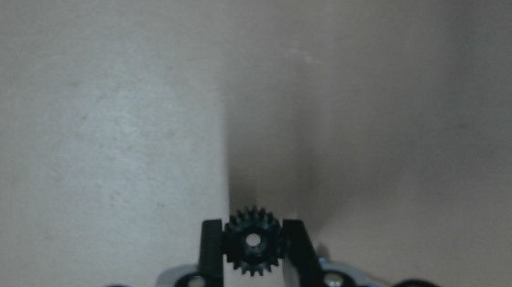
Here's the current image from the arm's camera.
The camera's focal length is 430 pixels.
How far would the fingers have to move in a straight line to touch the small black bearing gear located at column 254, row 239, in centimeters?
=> The Euclidean distance from the gripper fingertips to the small black bearing gear located at column 254, row 239 is 1.4 cm.
